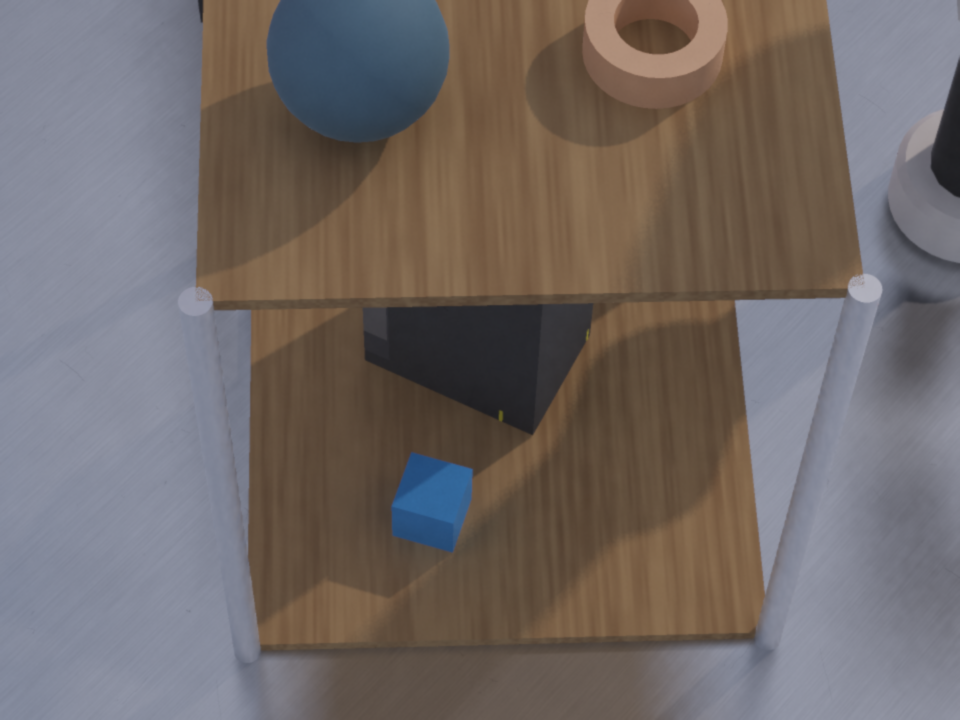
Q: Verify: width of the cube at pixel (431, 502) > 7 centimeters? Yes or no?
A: No
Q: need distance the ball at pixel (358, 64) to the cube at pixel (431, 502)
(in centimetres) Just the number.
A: 32.4
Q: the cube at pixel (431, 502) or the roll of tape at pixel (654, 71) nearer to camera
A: roll of tape
